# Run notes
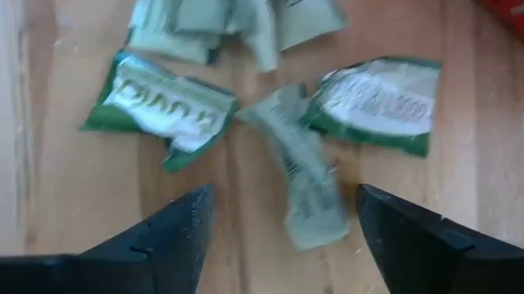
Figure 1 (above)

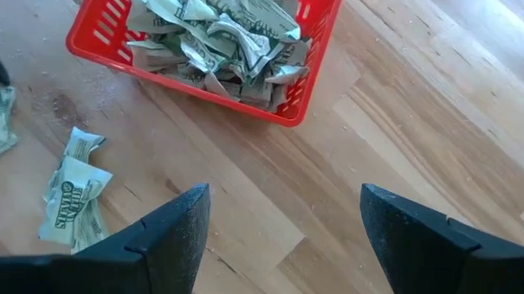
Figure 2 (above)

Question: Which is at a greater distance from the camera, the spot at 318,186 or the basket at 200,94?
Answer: The spot at 318,186.

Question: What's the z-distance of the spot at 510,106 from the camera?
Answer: Approx. 23.6 centimetres.

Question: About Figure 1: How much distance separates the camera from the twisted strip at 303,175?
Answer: Approx. 10.6 centimetres.

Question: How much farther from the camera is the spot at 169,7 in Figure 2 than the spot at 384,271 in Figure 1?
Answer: 9.6 centimetres.

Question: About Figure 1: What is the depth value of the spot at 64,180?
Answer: Approx. 11.6 centimetres.

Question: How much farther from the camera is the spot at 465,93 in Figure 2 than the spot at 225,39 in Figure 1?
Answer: 12.6 centimetres.

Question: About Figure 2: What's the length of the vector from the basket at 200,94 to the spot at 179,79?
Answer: Approx. 3.7 centimetres.

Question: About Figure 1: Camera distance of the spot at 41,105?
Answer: Approx. 11.6 centimetres.

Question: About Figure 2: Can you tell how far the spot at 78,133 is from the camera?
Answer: Approx. 21.9 centimetres.

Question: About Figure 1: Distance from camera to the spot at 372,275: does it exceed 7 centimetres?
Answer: Yes.

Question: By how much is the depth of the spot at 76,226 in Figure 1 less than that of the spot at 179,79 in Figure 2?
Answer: 8.2 centimetres.

